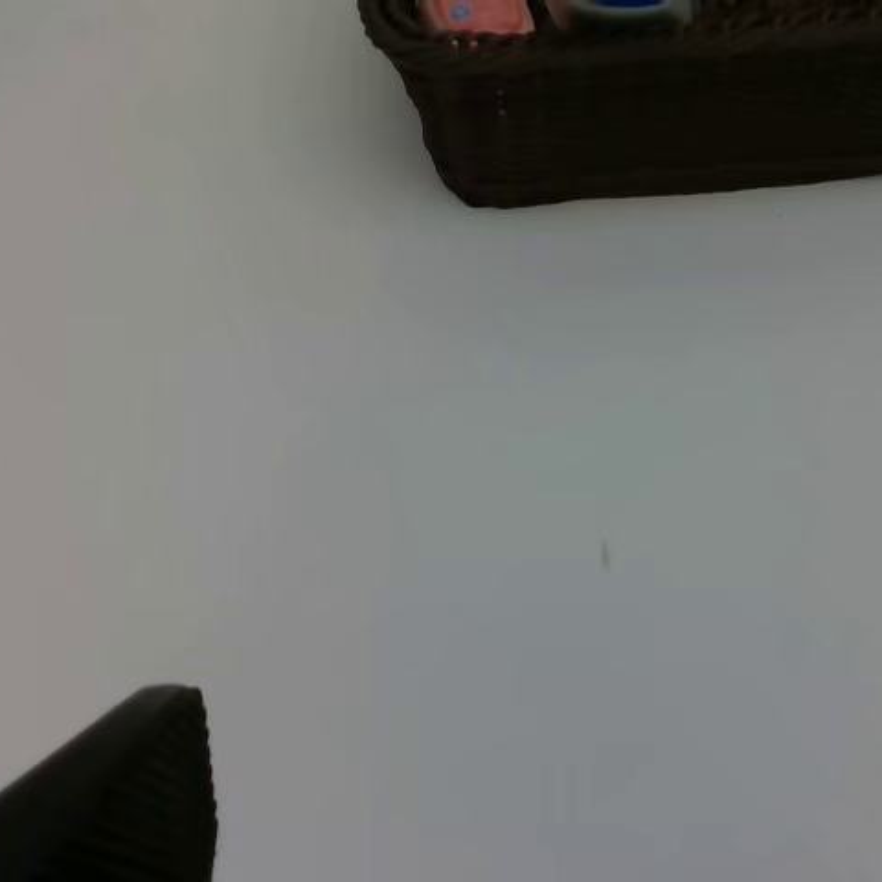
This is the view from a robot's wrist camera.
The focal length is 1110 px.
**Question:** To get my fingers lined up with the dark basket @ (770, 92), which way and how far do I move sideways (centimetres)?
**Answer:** 9.4 centimetres right

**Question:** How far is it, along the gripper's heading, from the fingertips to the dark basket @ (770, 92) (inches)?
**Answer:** 15.4 inches

